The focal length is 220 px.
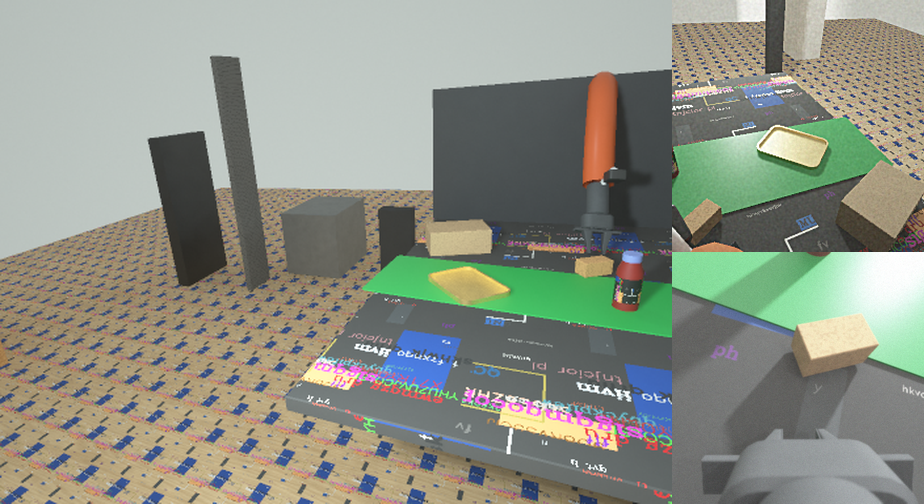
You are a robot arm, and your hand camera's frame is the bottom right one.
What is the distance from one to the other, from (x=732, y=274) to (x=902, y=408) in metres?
0.221

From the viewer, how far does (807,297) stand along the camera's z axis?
244 mm

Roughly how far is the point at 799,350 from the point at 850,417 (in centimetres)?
7.4

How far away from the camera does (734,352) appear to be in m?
0.202

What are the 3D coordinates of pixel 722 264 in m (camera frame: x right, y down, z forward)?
(-0.086, -0.128, 0.243)

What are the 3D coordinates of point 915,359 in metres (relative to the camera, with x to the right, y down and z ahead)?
(0.118, -0.019, 0.233)

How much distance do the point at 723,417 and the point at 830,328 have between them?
0.116m

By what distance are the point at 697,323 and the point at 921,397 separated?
226mm

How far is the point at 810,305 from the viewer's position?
24.0cm

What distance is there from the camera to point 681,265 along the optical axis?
0.232 metres

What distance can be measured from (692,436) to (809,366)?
10.8 centimetres

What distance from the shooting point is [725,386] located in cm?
18.7

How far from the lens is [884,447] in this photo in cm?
19.1

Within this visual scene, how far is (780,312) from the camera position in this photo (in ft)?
0.750

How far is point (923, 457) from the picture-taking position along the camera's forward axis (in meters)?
0.194

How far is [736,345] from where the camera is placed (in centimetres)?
20.6

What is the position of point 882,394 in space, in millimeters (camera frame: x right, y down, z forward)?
(78, 15, 212)
